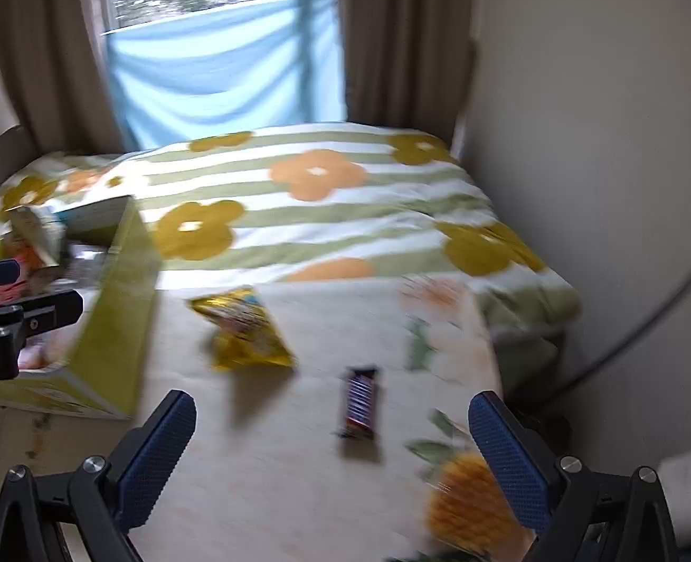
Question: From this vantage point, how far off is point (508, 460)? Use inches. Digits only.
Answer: 3.0

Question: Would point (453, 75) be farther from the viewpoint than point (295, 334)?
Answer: yep

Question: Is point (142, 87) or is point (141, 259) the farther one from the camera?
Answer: point (142, 87)

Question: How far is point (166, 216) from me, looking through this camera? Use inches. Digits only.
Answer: 30.1

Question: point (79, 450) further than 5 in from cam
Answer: yep

